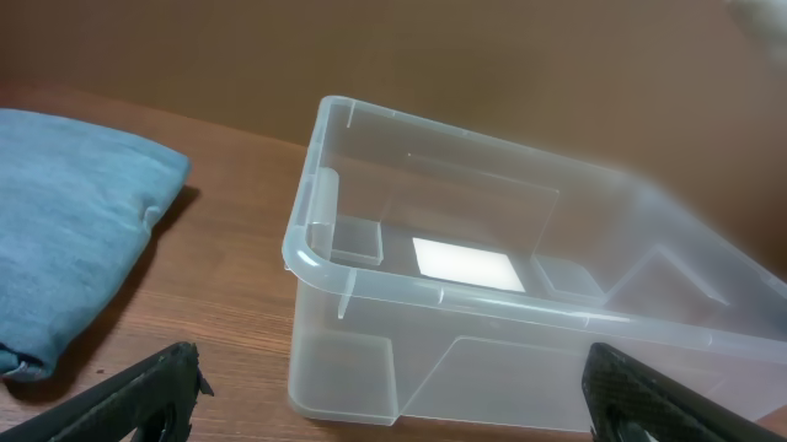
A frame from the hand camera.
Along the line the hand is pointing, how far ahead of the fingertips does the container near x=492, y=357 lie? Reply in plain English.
9.2 centimeters forward.
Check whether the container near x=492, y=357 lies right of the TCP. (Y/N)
Y
